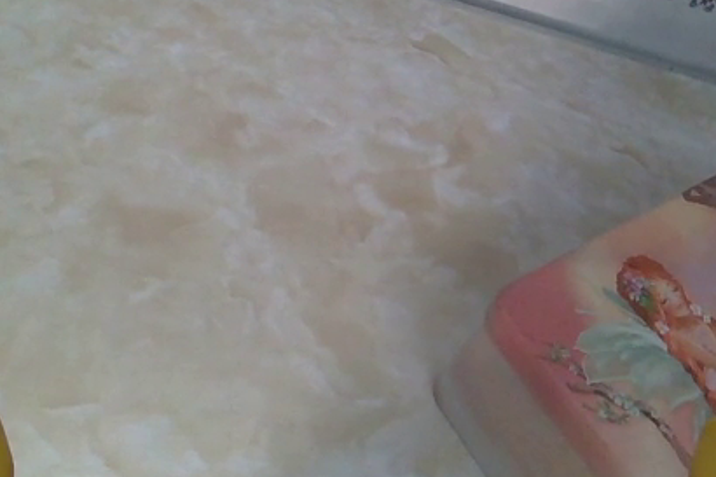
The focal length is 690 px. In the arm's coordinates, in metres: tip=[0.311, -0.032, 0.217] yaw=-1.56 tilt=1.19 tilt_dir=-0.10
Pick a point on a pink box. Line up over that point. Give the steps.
Pink box: at (671, 352)
Spot straight below the gripper: below the image
Gap right in the image ≈ 0.163 m
Gap up in the image ≈ 0.097 m
Image right, in the arm's axes = (cos(yaw), sin(yaw)) = (cos(-1.56), sin(-1.56)) = (0.011, -1.000)
Image up, in the arm's axes = (-sin(yaw), cos(yaw)) = (1.000, 0.011)
Move = gap right × image right + gap up × image up = 0.163 × (0.011, -1.000) + 0.097 × (1.000, 0.011) = (0.099, -0.162) m
New position = tip + move = (0.311, -0.032) + (0.099, -0.162) = (0.410, -0.194) m
Distance to move = √(0.099² + (-0.162)²) = 0.190 m
Lined up before the move (within 0.02 m)? 0.190 ≥ 0.02, so no
